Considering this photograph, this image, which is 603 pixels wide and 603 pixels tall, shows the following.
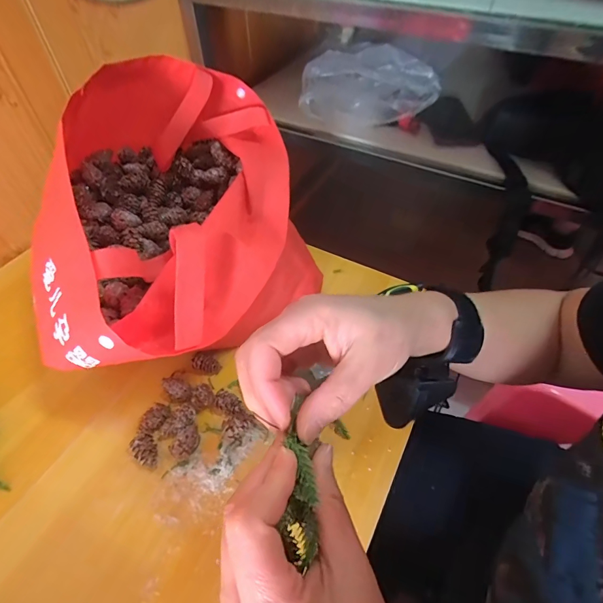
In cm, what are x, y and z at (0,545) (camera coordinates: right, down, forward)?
(-26.7, 21.6, 32.7)

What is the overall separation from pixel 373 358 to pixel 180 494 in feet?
0.845

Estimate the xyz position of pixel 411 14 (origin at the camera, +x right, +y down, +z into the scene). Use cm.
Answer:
(14.5, -37.7, 48.5)

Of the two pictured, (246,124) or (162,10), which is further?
(162,10)

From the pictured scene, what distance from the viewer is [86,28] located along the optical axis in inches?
20.32

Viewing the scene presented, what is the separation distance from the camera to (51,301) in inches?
12.37

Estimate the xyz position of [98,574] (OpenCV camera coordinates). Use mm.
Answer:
(-171, 229, 310)

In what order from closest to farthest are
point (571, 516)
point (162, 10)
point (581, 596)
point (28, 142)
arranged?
point (581, 596) → point (571, 516) → point (28, 142) → point (162, 10)

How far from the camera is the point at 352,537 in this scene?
0.170 meters

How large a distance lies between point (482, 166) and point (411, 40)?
0.222 metres

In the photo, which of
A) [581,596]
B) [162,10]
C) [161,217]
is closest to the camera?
[581,596]

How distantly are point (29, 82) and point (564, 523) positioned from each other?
713 millimetres

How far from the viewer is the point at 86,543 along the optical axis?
324mm

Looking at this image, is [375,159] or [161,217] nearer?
[161,217]

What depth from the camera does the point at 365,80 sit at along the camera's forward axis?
65.9cm

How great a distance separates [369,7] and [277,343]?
0.528 metres

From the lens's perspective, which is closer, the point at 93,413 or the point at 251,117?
the point at 93,413

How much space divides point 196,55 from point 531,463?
840mm

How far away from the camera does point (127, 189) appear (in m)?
0.462

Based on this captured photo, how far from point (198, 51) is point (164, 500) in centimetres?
73.8

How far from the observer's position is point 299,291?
0.434 m

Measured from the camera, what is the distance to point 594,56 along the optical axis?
44.2 cm

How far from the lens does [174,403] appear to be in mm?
403
